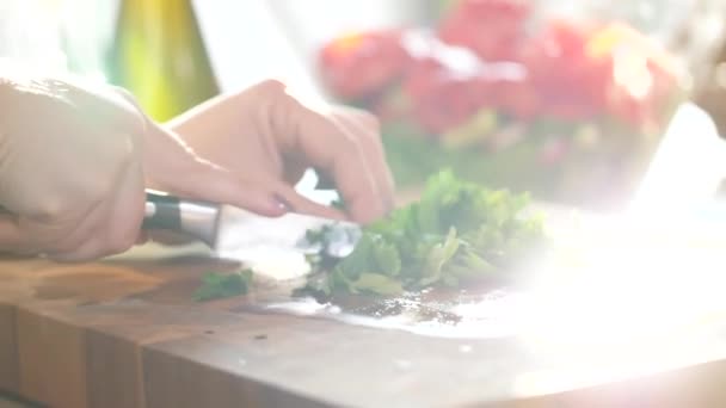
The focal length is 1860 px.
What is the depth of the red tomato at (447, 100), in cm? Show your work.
Endpoints: (410, 102), (490, 102)
True size ≈ 7.1 cm
Apparent size = 490 − 410 = 80 px
Depth = focal length × true size ÷ apparent size = 1860 × 7.1 ÷ 80 = 165.1 cm
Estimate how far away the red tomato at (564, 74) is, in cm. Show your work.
Endpoints: (564, 21), (565, 115)
True size ≈ 8.1 cm
Apparent size = √((565 − 564)² + (115 − 21)²) = 94 px
Depth = focal length × true size ÷ apparent size = 1860 × 8.1 ÷ 94 = 160.3 cm
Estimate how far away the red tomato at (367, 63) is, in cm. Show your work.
Endpoints: (318, 62), (406, 62)
True size ≈ 8.2 cm
Apparent size = 406 − 318 = 88 px
Depth = focal length × true size ÷ apparent size = 1860 × 8.2 ÷ 88 = 173.3 cm
